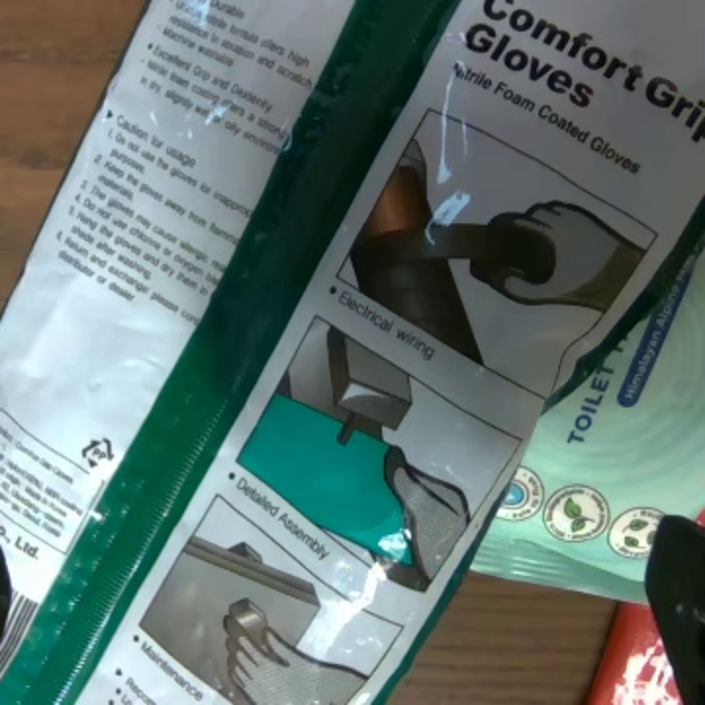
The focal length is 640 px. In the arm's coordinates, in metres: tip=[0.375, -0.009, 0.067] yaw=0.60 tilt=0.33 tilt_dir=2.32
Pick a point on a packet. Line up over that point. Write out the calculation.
Packet: pixel (463, 175)
Where the gripper would land: (325, 493)
Error right in the picture ≈ 0.027 m
Error up in the picture ≈ 0.066 m
Picture right, in the arm's axes = (cos(yaw), sin(yaw)) = (cos(0.60), sin(0.60)) = (0.825, 0.565)
Picture up, in the arm's axes = (-sin(yaw), cos(yaw)) = (-0.565, 0.825)
Move = error right × picture right + error up × picture up = 0.027 × (0.825, 0.565) + 0.066 × (-0.565, 0.825) = (-0.015, 0.070) m
Target = tip + move = (0.375, -0.009) + (-0.015, 0.070) = (0.360, 0.061) m
Distance to move = √((-0.015)² + 0.070²) = 0.072 m
Lined up to begin with (within 0.02 m)? 0.072 ≥ 0.02, so no
